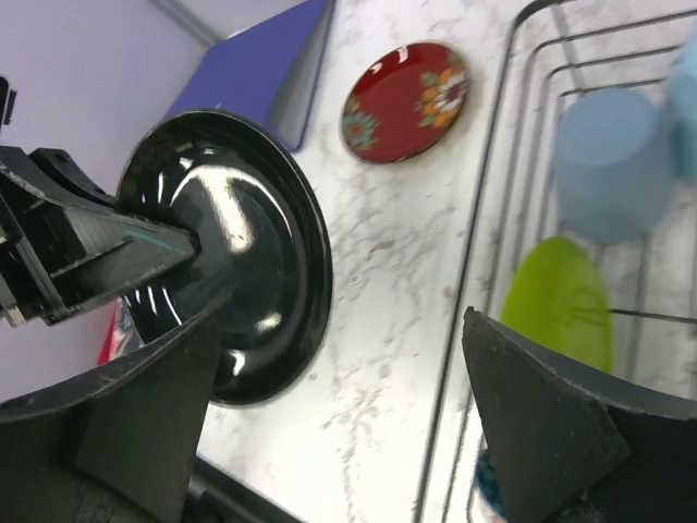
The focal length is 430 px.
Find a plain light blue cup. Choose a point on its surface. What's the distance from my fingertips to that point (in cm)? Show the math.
Where the fingertips would meet: pixel (341, 322), depth ≈ 14.9 cm
Plain light blue cup: pixel (613, 163), depth ≈ 24.1 cm
Forward = object depth - fingertip depth = 24.1 - 14.9 = 9.2 cm
Right of the fingertips ≈ 15.5 cm
Down from the fingertips ≈ -7.7 cm
Total distance = √(forward² + right² + down²) = √(9.2² + 15.5² + (-7.7)²) = 19.6 cm
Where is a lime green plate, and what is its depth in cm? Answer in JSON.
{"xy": [555, 305], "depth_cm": 24.4}
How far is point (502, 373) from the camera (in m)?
0.112
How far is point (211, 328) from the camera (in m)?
0.140
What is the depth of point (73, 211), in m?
0.232
